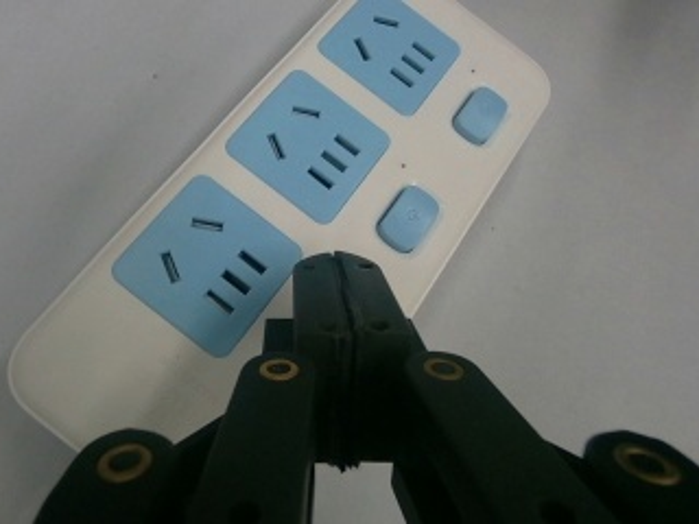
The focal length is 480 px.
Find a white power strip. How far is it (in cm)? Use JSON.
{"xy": [153, 361], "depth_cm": 10.9}
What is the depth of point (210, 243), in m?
0.118
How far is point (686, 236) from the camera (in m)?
0.179
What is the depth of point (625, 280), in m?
0.170
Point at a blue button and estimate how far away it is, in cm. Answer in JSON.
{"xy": [409, 219], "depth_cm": 12.6}
